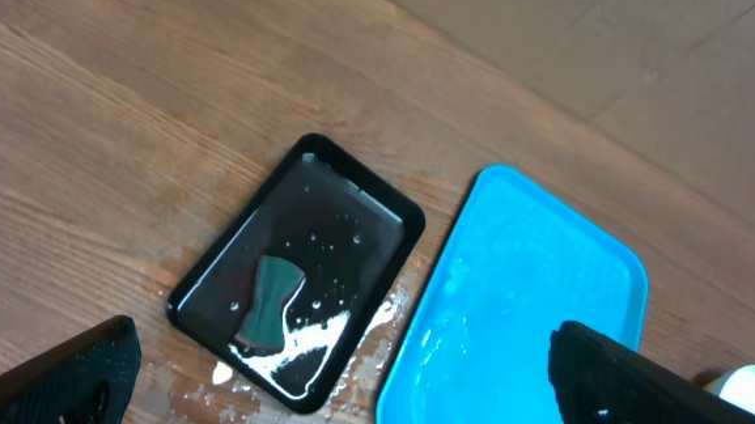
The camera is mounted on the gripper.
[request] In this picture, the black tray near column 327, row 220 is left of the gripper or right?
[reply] left
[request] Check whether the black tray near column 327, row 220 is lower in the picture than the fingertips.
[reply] no
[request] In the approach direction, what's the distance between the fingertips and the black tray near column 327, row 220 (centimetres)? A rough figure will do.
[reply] 38 cm
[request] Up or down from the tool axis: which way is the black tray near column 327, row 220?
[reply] down
